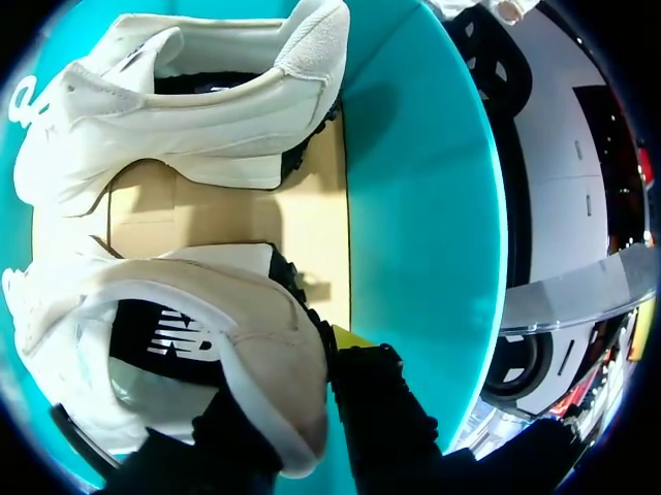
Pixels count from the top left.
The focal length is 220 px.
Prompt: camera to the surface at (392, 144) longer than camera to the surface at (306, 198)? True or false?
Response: false

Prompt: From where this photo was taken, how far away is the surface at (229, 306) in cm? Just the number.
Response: 7.1

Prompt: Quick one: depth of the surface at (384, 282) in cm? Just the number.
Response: 14.5

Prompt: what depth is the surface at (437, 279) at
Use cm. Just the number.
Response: 10.2

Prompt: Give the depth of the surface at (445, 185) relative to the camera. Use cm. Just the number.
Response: 9.4

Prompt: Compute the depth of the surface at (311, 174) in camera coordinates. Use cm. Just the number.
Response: 17.8

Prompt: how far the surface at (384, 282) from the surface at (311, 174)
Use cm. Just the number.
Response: 10.5

